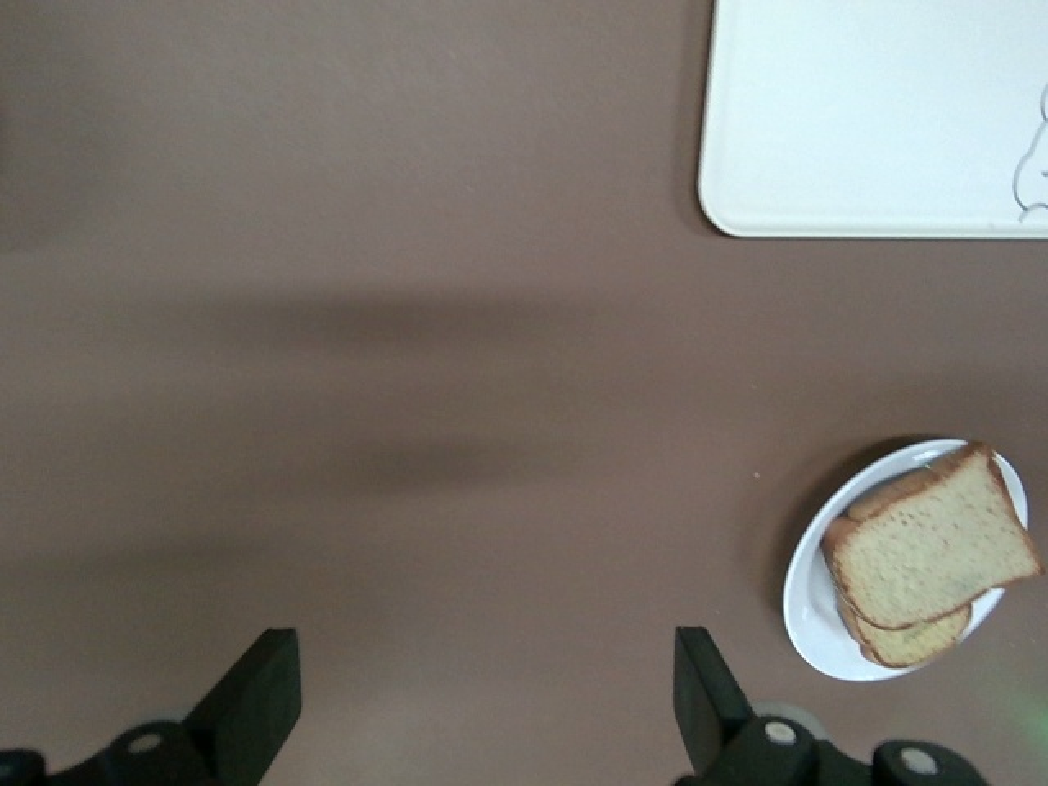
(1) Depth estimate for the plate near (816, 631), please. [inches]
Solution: Roughly 20 inches
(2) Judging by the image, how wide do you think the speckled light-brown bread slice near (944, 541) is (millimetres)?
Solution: Roughly 139 millimetres
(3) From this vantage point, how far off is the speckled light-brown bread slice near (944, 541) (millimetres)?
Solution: Roughly 467 millimetres
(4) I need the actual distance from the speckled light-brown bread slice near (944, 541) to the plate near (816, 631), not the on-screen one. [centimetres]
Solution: Roughly 12 centimetres
